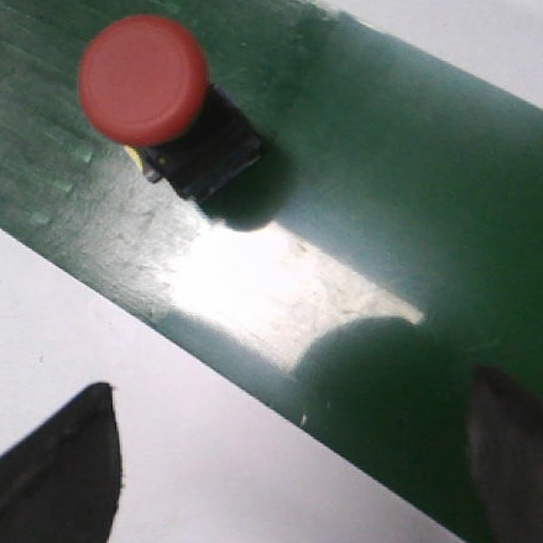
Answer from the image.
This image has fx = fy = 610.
Pointing the fingers straight at the red button at pixel (144, 72) calls for a shift of 43 mm left and 59 mm up.
Depth-wise, along the approach, the red button at pixel (144, 72) lies in front of the fingers by 79 mm.
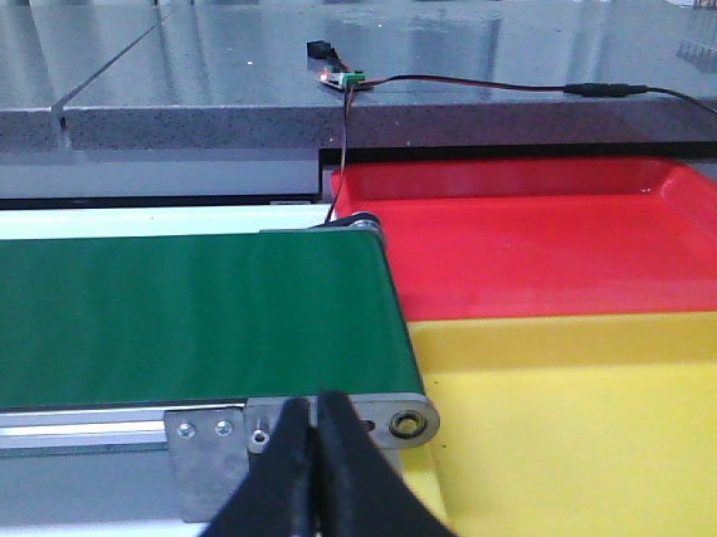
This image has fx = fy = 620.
Pointing the fingers straight at the yellow tray at pixel (570, 462) calls for a shift of 127 mm right and 128 mm down.
Depth-wise, along the approach, the yellow tray at pixel (570, 462) lies in front of the fingers by 165 mm.
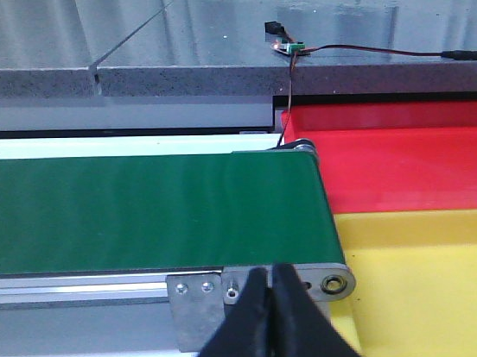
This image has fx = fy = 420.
Pointing the fingers straight at the yellow tray at pixel (446, 309) calls for a shift of 127 mm right and 127 mm down.
Depth-wise, along the approach, the yellow tray at pixel (446, 309) lies in front of the fingers by 167 mm.
